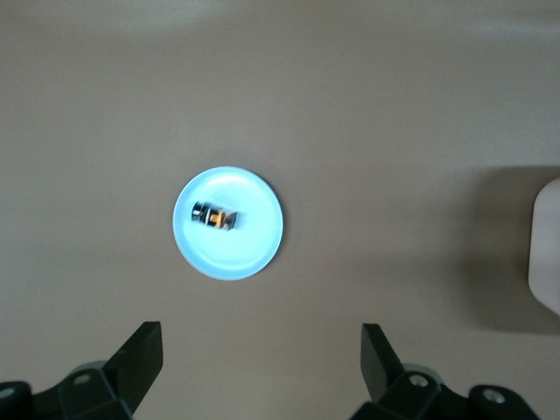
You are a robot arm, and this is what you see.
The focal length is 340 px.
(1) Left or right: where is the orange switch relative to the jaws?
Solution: Left
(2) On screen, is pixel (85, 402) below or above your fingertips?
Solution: Below
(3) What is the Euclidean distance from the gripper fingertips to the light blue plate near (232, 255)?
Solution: 0.413 m
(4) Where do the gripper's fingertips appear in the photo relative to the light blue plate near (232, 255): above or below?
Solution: Below
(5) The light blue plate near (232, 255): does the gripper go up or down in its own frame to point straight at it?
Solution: Down
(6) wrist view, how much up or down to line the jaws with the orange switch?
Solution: Up: 0.025 m
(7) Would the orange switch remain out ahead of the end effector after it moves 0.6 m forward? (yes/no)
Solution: No
